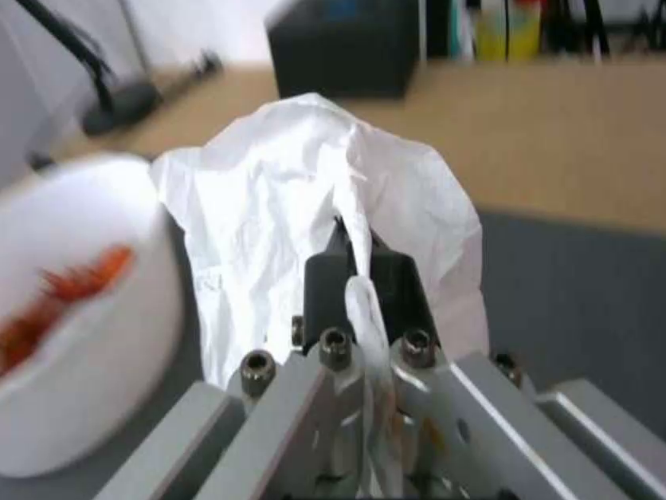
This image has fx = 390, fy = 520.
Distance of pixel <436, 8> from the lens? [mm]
About 710 millimeters.
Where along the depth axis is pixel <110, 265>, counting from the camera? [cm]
About 38.8 centimeters.
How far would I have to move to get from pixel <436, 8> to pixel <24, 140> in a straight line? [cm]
About 100.8 centimeters.
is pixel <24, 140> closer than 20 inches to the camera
No.
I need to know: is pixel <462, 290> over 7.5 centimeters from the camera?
Yes.
